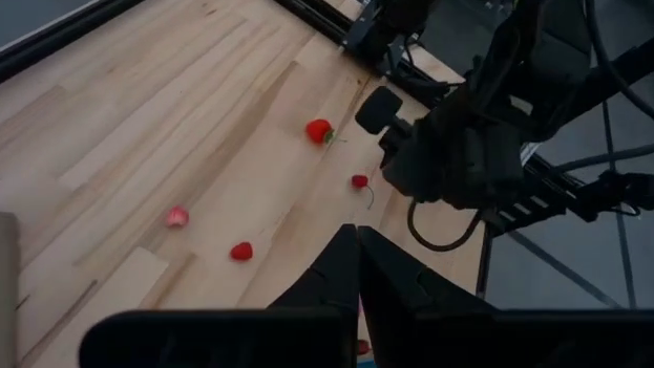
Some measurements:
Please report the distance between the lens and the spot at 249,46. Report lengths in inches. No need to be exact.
Approx. 24 in.
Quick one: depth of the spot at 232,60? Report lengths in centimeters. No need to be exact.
Approx. 58 cm.
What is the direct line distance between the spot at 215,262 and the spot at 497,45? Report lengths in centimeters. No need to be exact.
Approx. 38 cm.
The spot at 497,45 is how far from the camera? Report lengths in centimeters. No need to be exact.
Approx. 30 cm.
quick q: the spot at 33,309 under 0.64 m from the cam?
Yep.
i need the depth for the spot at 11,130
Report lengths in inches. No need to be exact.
Approx. 16 in.
